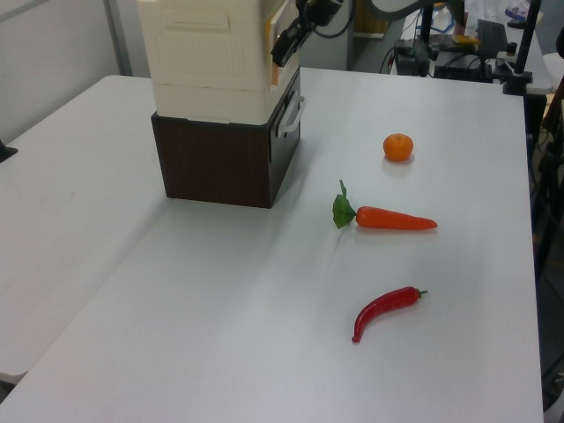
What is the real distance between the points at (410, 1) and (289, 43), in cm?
25.0
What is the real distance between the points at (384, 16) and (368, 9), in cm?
2.9
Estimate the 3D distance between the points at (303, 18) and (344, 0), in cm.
7.9
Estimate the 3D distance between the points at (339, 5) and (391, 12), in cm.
17.0
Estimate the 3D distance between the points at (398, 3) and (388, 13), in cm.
2.4
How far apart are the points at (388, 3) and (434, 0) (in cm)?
7.0
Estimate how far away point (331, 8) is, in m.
0.96
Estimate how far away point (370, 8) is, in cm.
85.0
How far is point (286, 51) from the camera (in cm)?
101.5
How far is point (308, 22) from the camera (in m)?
0.99
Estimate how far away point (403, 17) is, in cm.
84.6
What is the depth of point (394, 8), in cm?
82.7
